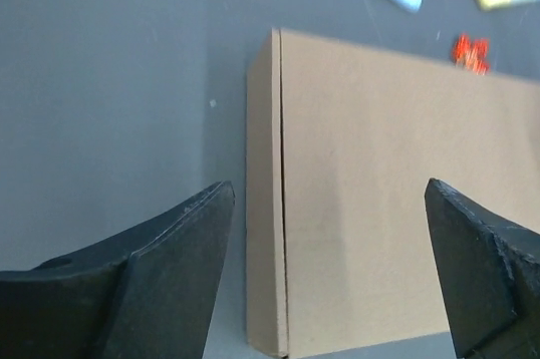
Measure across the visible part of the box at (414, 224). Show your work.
True span: about 18.1 cm
Endpoints: (414, 336), (416, 57)
Apparent span = sqrt((416 - 414)^2 + (336 - 57)^2) = 279 px
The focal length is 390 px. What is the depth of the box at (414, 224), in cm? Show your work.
Depth = focal length * true span / apparent span = 390 * 18.1 / 279 = 25.3 cm
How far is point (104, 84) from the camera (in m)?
0.241
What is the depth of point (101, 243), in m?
0.090
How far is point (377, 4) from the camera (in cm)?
36.3
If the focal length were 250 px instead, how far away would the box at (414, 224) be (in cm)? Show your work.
Depth = focal length * true span / apparent span = 250 * 18.1 / 279 = 16.2 cm
